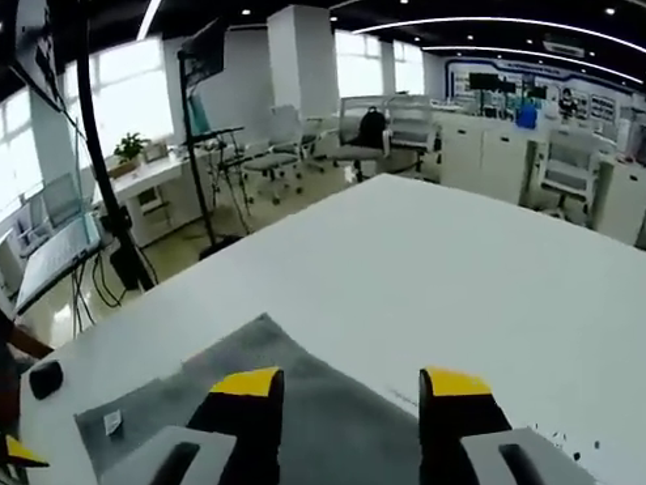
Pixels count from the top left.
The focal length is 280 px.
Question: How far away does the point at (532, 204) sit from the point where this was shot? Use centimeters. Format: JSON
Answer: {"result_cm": 217.7}

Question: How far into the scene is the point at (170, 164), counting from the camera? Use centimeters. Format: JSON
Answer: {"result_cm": 182.2}

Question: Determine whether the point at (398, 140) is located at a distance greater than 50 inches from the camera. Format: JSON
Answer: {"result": true}

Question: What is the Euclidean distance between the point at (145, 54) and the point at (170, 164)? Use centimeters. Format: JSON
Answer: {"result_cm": 296.8}

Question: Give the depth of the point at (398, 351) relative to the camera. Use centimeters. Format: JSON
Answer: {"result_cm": 31.1}

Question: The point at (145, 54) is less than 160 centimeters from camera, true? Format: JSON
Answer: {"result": false}

